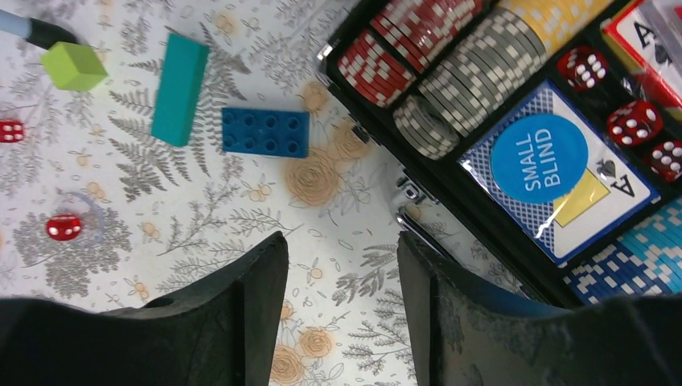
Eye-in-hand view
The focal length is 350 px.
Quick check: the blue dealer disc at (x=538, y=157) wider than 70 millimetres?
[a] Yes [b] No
b
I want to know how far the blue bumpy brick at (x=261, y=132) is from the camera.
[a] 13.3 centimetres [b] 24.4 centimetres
b
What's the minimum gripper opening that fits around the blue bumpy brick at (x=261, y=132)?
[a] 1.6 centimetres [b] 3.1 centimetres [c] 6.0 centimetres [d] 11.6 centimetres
b
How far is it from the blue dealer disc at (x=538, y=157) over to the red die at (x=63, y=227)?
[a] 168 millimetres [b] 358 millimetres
b
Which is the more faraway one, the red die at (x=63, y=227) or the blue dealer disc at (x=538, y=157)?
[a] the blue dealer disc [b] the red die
b
